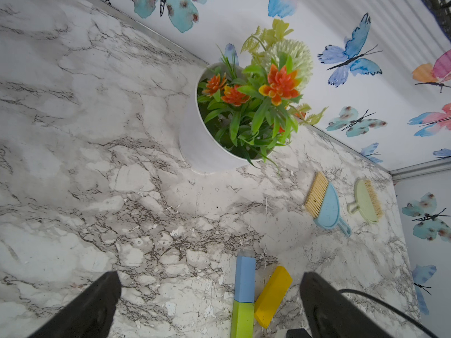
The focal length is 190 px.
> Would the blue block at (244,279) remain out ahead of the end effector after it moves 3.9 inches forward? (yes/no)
Yes.
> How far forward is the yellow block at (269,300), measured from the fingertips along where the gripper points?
Close to 4.9 inches.
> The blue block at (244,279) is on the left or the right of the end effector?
Right, as far as I can tell.
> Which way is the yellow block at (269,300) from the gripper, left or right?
Right, that's it.
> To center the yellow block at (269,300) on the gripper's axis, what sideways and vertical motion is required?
It's 3.9 inches right and 8.9 inches down in the gripper's frame.
